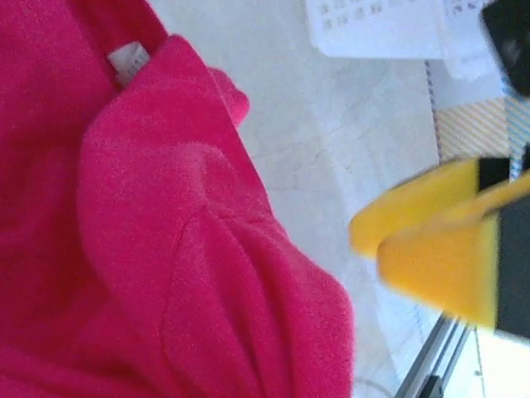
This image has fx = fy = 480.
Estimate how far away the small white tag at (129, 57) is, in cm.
19.5
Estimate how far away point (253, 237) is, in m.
0.100
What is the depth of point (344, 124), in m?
0.389
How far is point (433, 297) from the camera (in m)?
0.145
